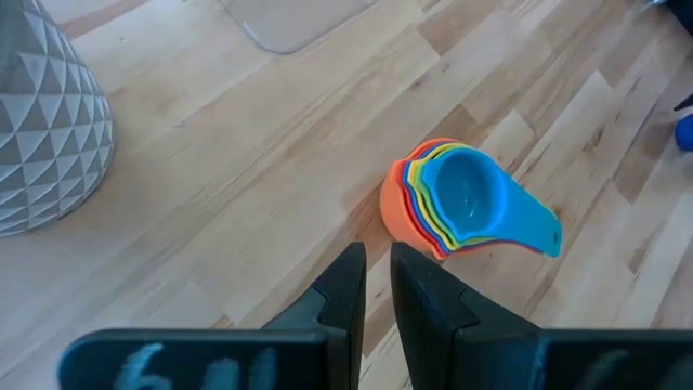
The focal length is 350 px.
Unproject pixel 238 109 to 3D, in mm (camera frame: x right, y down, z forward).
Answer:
(-85, -68, 271)

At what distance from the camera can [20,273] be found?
0.688 ft

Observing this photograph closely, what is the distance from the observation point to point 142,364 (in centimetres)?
3.5

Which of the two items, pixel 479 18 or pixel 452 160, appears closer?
pixel 452 160

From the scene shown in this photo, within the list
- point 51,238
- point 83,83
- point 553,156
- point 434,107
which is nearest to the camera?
point 83,83

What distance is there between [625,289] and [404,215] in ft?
0.966

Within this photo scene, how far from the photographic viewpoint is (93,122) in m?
0.193

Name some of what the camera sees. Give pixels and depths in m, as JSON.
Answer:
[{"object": "green plant", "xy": [44, 119], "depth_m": 0.147}]

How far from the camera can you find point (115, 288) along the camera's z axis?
0.224 m

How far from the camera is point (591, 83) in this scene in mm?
409

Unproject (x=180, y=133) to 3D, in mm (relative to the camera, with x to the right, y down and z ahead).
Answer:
(-123, -47, 254)

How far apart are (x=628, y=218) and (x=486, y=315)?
0.432 m

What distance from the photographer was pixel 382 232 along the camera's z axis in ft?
0.950

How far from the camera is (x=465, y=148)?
24.7cm

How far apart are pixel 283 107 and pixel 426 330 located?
0.243m

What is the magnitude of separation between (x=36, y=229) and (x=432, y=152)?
0.259 meters

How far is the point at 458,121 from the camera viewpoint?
33.6cm

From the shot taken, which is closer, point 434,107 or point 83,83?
point 83,83
